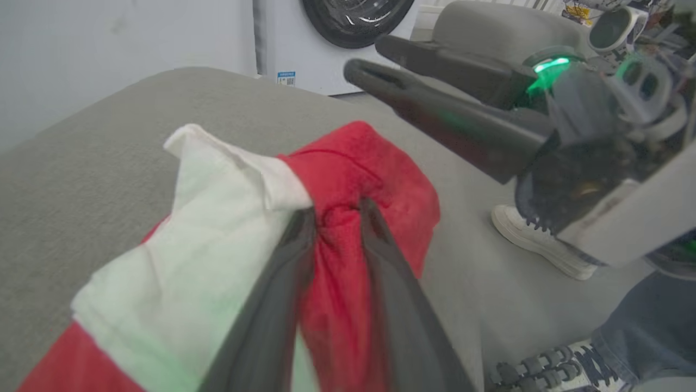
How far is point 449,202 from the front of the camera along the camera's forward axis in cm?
31.0

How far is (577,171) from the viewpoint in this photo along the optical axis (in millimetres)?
98

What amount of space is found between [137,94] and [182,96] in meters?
0.063

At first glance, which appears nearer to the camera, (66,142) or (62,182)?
(62,182)

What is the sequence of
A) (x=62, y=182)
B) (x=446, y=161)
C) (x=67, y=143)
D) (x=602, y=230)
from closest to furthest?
(x=602, y=230) → (x=62, y=182) → (x=67, y=143) → (x=446, y=161)

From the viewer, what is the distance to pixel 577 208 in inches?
3.96

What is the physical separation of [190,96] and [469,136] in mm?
393

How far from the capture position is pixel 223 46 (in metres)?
0.726

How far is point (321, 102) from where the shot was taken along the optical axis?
43.4cm

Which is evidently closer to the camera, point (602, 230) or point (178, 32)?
point (602, 230)

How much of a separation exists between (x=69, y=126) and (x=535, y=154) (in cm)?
43.6

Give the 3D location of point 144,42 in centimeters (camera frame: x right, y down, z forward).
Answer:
(-40.9, -29.4, 51.9)

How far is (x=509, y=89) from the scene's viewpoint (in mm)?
144

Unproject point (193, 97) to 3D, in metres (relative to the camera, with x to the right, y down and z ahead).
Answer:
(-0.217, -0.127, 0.371)

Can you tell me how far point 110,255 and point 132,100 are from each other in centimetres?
26.4

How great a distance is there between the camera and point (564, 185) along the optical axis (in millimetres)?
102

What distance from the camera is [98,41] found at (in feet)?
1.445
